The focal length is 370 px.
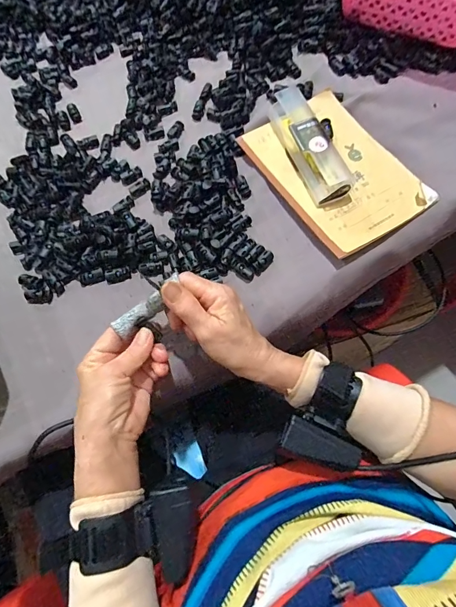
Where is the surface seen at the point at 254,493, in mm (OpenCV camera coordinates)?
(24, 168, 324)

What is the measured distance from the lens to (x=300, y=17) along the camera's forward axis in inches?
20.13

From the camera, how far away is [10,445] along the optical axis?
0.347 meters

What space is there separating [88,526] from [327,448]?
0.201 metres

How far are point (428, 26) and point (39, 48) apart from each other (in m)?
0.546

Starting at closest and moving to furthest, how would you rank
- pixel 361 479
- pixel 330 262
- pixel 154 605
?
pixel 154 605
pixel 361 479
pixel 330 262

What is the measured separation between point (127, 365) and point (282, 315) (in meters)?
0.170

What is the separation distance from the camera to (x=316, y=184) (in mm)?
433

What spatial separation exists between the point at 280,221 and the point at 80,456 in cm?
32.0

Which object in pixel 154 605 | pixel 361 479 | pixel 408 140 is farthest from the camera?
pixel 408 140

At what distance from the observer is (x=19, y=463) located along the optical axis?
1.145ft

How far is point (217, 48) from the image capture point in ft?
1.775

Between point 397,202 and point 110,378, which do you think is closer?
point 110,378

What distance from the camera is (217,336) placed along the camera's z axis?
1.034 feet

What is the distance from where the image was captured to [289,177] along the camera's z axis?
0.445 meters

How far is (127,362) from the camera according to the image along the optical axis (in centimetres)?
31.9

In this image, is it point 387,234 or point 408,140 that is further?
point 408,140

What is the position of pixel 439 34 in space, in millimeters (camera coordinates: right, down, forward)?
(272, -346, 472)

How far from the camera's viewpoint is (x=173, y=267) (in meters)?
0.407

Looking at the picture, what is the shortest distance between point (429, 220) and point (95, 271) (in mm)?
386

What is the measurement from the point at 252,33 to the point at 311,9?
86 millimetres

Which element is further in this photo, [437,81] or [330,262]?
[437,81]

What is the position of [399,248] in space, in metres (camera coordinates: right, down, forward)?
(0.200, -0.064, 0.429)
